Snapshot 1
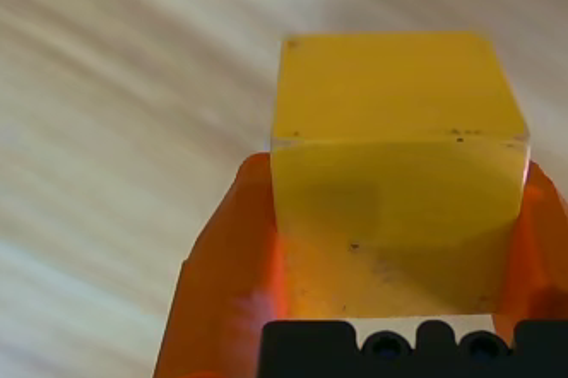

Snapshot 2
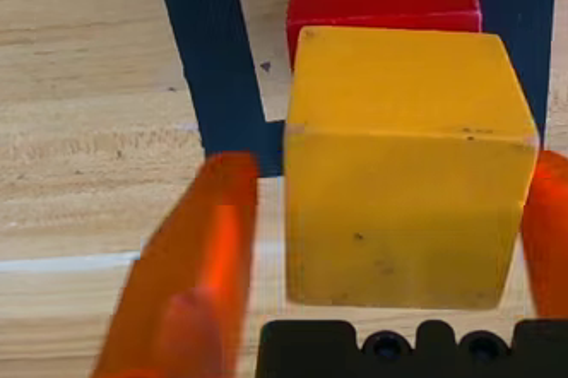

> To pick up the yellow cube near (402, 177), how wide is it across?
4.0cm
